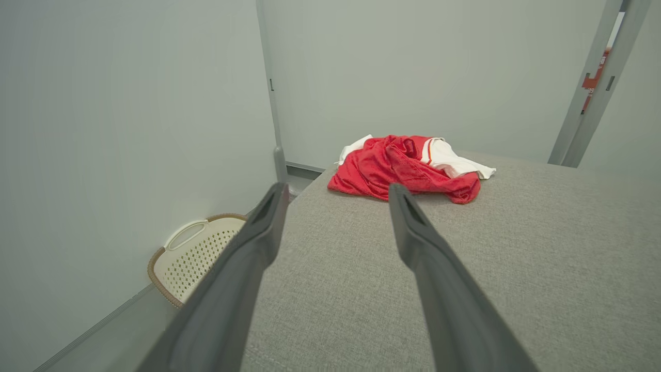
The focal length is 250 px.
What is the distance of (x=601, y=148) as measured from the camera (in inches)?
25.03

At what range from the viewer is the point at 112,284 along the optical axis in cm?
50.4

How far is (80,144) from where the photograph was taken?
409mm

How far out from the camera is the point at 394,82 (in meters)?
0.789

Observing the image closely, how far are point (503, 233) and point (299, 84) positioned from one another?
2.708 feet

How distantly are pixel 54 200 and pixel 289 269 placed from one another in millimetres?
434

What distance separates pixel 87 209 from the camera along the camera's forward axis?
439mm

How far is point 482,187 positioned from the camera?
1.228 ft

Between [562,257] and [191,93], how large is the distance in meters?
0.688

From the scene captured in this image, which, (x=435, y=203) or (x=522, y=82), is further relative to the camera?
(x=522, y=82)

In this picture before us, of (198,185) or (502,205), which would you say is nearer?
(502,205)

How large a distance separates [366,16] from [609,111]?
0.687 m

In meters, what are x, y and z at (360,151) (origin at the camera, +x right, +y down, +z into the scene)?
(0.052, -0.047, 0.437)

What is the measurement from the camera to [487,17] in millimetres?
621

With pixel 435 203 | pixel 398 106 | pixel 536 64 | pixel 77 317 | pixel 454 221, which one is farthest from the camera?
pixel 398 106

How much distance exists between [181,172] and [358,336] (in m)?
0.540

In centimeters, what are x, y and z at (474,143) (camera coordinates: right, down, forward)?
(44.3, -10.8, 76.7)

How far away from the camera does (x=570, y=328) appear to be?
200 mm

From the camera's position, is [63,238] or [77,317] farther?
[77,317]

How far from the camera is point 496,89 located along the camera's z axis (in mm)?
683

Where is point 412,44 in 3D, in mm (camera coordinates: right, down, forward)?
(238, -390, 720)

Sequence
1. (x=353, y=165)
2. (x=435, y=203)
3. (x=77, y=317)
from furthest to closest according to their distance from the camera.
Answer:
(x=77, y=317)
(x=353, y=165)
(x=435, y=203)

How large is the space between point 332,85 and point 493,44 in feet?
1.581
